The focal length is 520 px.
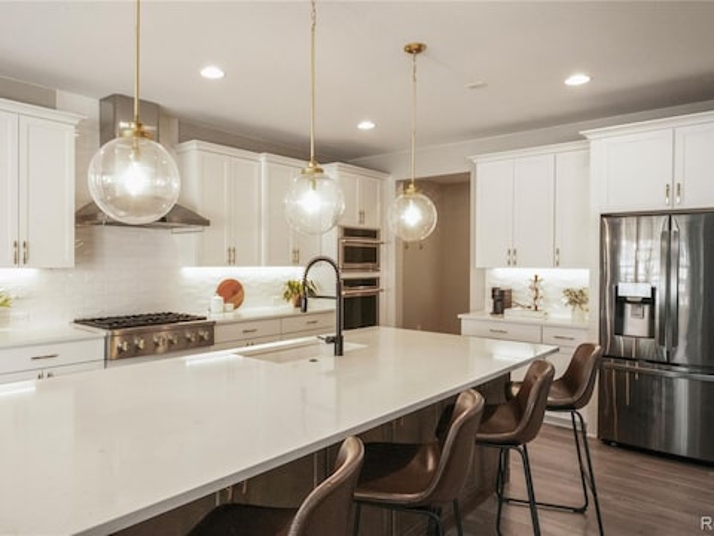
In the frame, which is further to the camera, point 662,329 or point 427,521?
point 662,329

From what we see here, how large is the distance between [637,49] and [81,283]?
4127mm

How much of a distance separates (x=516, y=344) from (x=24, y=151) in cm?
340

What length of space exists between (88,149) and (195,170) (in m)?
0.85

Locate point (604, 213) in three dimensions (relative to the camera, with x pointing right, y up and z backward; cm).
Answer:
(194, 43, -426)

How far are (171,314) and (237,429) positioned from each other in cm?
306

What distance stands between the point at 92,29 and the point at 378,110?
2.35 m

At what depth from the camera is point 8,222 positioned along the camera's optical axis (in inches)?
129

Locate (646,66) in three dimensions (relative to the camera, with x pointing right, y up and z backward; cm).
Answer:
(189, 132, -356)

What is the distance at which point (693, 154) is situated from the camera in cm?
391

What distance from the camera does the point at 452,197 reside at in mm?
7547

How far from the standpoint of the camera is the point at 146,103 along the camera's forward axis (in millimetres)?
4018

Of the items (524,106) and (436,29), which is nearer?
(436,29)

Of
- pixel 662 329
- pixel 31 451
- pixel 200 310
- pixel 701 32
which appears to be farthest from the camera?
pixel 200 310

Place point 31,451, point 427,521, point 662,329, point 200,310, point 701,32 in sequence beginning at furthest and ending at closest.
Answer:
point 200,310
point 662,329
point 701,32
point 427,521
point 31,451

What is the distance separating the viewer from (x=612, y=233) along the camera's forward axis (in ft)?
13.5

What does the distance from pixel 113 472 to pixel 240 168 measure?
3895 millimetres

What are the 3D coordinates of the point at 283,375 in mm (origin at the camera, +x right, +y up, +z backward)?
(-306, -445, -2132)

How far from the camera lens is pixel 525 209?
4.94 meters

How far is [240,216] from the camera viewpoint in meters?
4.76

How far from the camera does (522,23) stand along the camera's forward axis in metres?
2.88

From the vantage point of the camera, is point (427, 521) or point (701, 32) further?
point (701, 32)

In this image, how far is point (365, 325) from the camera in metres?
5.92
